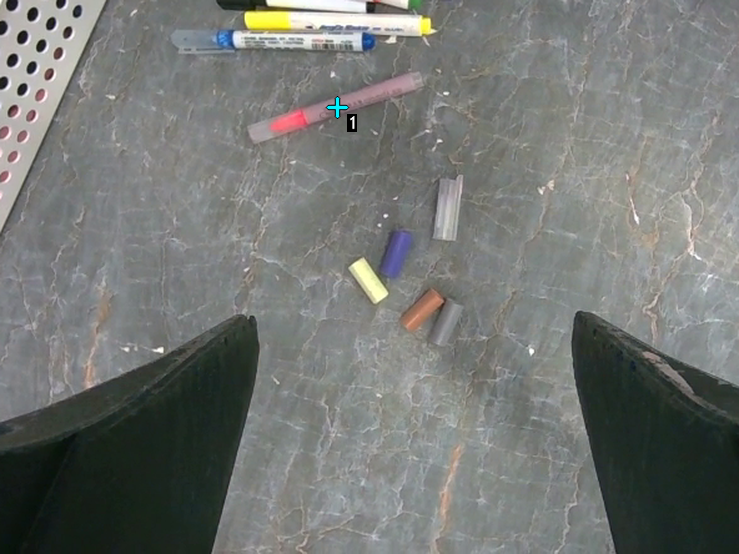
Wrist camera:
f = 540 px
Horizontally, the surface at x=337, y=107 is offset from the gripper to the left.
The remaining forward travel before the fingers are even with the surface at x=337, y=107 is 9 inches.
